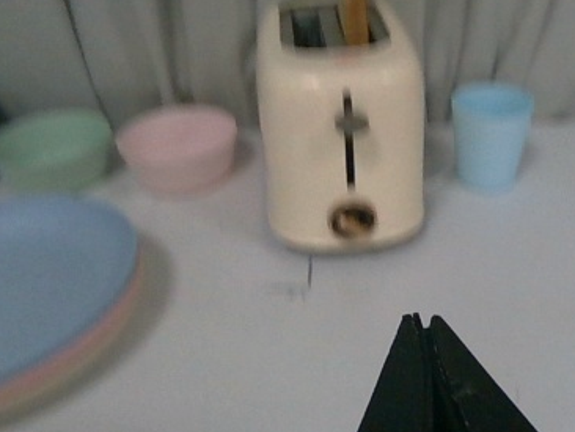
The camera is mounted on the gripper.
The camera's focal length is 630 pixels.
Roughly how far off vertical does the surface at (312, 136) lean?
5 degrees.
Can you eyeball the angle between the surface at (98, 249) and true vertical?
54 degrees.
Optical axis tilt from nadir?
55 degrees.
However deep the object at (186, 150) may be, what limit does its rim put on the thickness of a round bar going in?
11.3 cm.
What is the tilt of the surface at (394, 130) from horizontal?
84 degrees.
